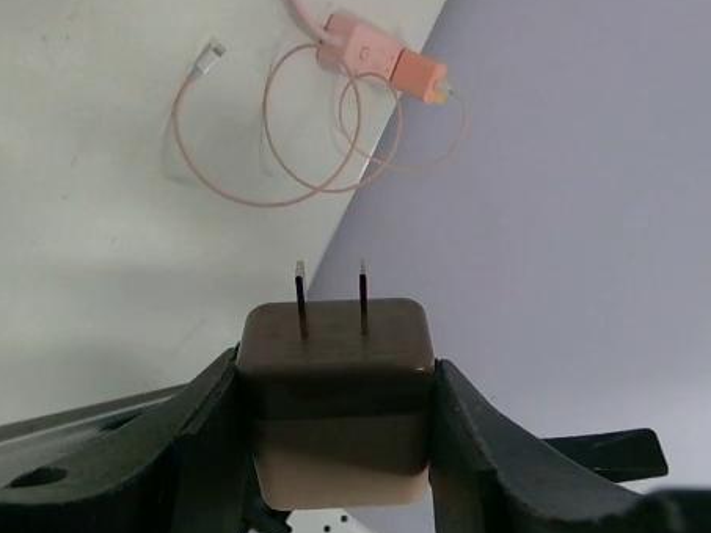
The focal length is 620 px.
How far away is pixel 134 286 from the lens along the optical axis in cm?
46.1

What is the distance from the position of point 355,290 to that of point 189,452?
783mm

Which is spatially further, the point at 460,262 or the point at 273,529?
the point at 460,262

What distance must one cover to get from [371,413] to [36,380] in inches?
14.14

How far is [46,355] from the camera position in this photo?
1.336ft

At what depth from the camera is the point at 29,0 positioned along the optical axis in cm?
28.5

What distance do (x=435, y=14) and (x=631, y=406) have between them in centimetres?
55.0

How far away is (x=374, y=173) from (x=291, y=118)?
32.1 cm

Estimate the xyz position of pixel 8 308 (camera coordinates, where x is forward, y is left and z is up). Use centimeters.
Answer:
(35.8, 20.1, -2.4)

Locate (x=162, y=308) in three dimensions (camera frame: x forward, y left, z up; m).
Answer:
(0.509, 0.159, -0.035)

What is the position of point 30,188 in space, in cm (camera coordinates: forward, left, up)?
(33.4, 17.5, 4.2)

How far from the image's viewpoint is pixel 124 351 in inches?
19.22

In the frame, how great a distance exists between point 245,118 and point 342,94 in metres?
0.17

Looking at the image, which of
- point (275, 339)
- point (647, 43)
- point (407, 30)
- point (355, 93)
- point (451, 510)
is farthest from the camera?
point (647, 43)

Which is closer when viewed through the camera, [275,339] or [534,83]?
[275,339]

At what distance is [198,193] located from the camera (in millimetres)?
480

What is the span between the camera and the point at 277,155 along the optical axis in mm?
550

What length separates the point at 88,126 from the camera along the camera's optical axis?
35.1cm

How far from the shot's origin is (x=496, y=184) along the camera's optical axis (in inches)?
32.39

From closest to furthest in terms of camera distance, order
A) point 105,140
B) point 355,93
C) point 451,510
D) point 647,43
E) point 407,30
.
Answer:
point 451,510, point 105,140, point 355,93, point 407,30, point 647,43

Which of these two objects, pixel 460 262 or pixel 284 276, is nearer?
pixel 284 276

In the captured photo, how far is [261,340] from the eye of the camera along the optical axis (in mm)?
130

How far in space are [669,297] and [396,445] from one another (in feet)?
2.40
